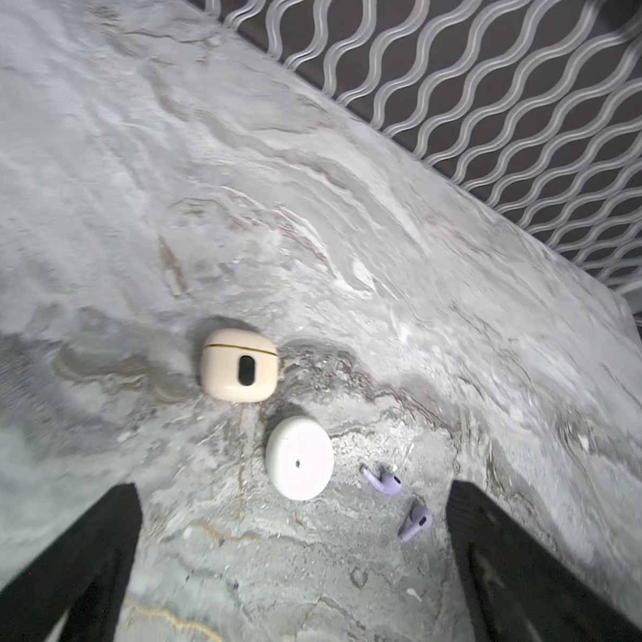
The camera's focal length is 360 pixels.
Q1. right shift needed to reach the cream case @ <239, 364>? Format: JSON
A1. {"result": false}

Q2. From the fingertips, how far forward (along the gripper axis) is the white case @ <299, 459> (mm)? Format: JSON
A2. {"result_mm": 105}

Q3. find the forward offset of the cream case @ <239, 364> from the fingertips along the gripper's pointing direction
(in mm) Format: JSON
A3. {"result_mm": 133}

